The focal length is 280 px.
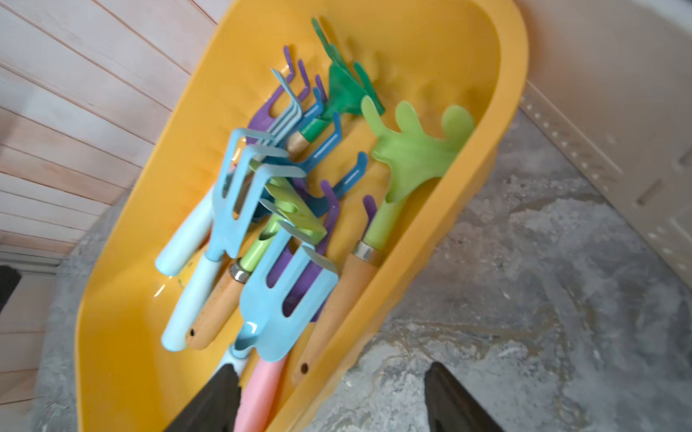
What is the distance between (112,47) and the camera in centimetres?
33.6

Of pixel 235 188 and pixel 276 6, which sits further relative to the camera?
pixel 276 6

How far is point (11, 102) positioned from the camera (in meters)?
0.344

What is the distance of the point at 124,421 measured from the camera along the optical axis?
211 mm

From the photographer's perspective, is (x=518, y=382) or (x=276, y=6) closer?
(x=518, y=382)

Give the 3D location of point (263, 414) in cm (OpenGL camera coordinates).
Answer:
(-5.2, -11.6, -16.7)

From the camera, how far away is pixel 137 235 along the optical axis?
27.4 centimetres

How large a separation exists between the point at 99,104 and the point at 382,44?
0.431 meters

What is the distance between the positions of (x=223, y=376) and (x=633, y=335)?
15.8cm

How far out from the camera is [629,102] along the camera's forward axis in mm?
85

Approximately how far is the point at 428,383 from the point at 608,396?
8.4cm

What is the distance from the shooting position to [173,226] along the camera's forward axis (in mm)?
294

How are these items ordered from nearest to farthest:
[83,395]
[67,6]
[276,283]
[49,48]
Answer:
1. [276,283]
2. [83,395]
3. [67,6]
4. [49,48]

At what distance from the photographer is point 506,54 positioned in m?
0.099

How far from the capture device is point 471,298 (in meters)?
0.148

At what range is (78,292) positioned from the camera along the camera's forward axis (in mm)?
471

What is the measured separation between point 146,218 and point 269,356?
208mm

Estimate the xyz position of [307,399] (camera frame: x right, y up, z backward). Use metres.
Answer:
(-0.017, -0.072, -0.113)

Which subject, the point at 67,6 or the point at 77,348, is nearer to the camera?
the point at 77,348

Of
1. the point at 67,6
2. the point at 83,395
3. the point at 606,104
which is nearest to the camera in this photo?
the point at 606,104

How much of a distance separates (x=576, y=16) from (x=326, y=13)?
162 mm

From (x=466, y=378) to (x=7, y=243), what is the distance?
849mm

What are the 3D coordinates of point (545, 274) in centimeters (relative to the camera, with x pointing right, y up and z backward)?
(9.4, -2.6, -13.4)
